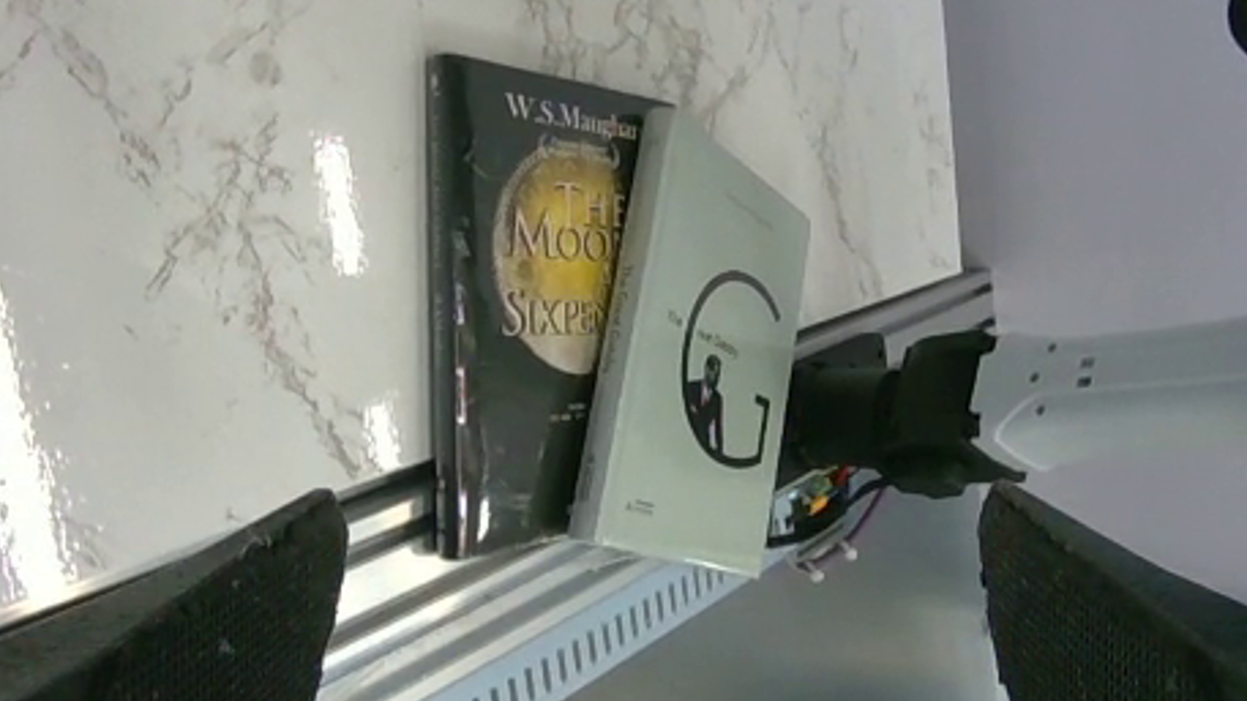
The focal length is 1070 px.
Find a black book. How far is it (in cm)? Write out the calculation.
Location: (533, 151)
Edges: (543, 77), (543, 538)
Apparent size = 538 - 77 = 461 px
True size ≈ 21.2 cm
Distance from the camera = focal length * true size / apparent size = 1070 * 21.2 / 461 = 49.2 cm
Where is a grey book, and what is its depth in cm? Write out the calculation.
Location: (680, 462)
Edges: (664, 554), (733, 159)
Apparent size = sqrt((733 - 664)^2 + (554 - 159)^2) = 401 px
True size ≈ 21.2 cm
Distance from the camera = focal length * true size / apparent size = 1070 * 21.2 / 401 = 56.6 cm
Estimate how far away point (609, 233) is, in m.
0.524
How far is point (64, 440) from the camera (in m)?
0.354
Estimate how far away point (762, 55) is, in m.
0.652
